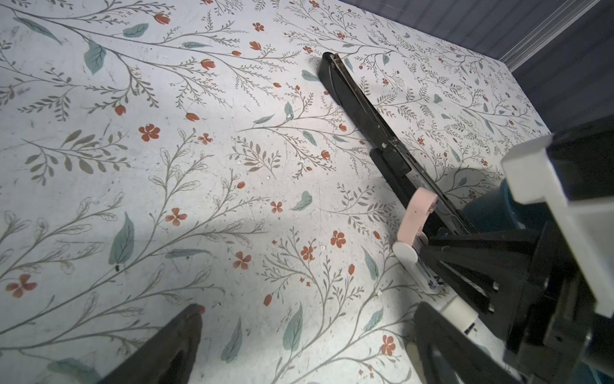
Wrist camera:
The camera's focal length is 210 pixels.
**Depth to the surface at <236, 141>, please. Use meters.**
The surface at <236, 141> appears at a camera distance of 0.220m.

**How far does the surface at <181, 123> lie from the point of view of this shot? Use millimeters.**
The distance from the camera to the surface at <181, 123> is 207mm.

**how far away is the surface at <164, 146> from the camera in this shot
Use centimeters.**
The distance from the camera to the surface at <164, 146> is 19.3cm.

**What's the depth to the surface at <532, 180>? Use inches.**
The depth of the surface at <532, 180> is 4.7in.

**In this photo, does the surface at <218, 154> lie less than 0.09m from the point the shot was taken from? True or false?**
false

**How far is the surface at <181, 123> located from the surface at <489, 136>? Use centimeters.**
Going straight from the surface at <181, 123> to the surface at <489, 136> covers 51.6cm.

